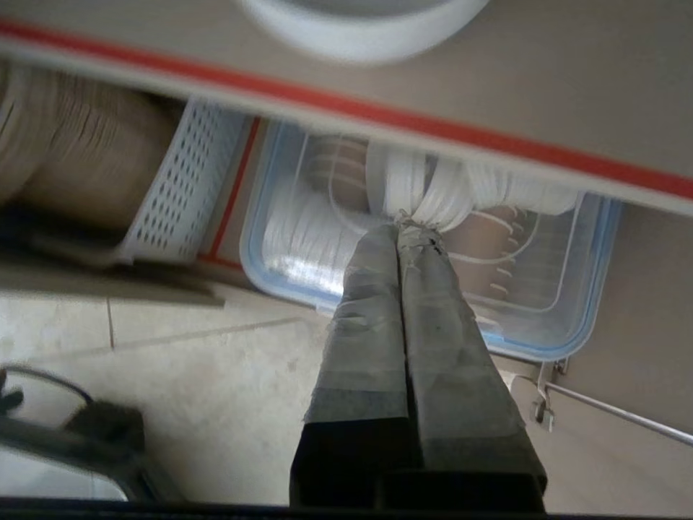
(1) How far away does the spot at column 351, row 196 sit from the point where this was shot?
Solution: 16.6 inches
(2) How far away does the white perforated plastic basket located at column 186, row 181 sit from the point where this was shot?
Solution: 19.9 inches
(3) How far away does the thin metal rod located at column 690, row 440 sit from the point where this was shot?
Solution: 10.6 inches
(4) How far away does the spot at column 323, row 165 sit from the point where this was shot?
Solution: 17.0 inches
(5) How far away does the spot at column 167, row 132 sit from the point where this was shot?
Solution: 18.5 inches
(6) How far away does the spot at column 271, row 221 sit from the point where this was shot?
Solution: 16.1 inches
(7) Estimate the distance that separates the spot at column 310, row 346 and the spot at column 323, row 165.
Solution: 13.2 inches
(8) From where this photo was taken, how far away is the spot at column 58, row 128?
Solution: 13.4 inches
